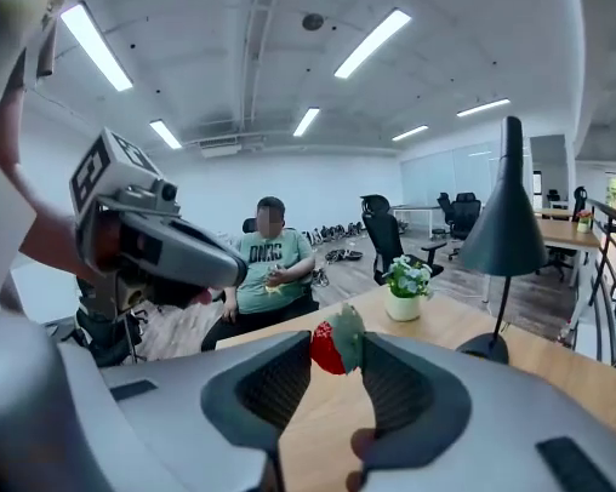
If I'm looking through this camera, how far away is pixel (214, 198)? roughly 472.0 centimeters
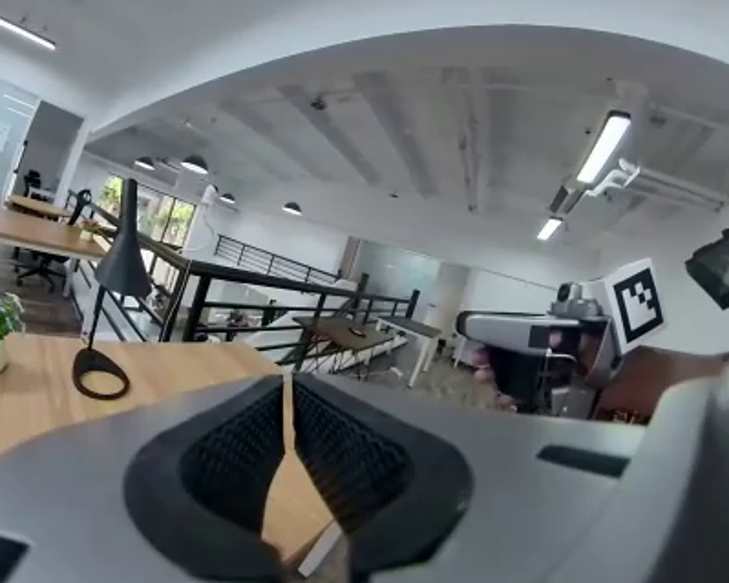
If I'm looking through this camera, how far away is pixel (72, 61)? roughly 172.6 centimeters
